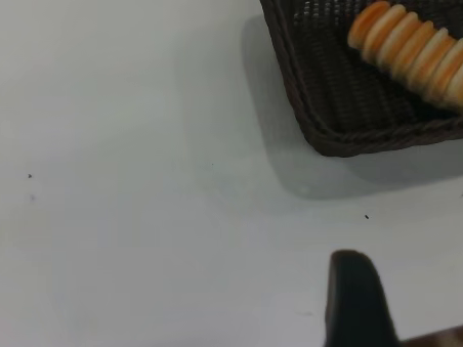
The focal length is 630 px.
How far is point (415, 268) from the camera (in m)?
0.52
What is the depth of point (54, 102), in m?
0.58
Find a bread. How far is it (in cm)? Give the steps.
Pixel: (452, 74)
Edges: (414, 91), (447, 30)
Span in the image = √((447 − 414)² + (91 − 30)²) = 69 px
Physical span ≈ 5.8 cm
Distance = focal length × physical span ÷ span in the image = 630 × 5.8 ÷ 69 = 53.0 cm
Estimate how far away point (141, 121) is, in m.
0.57
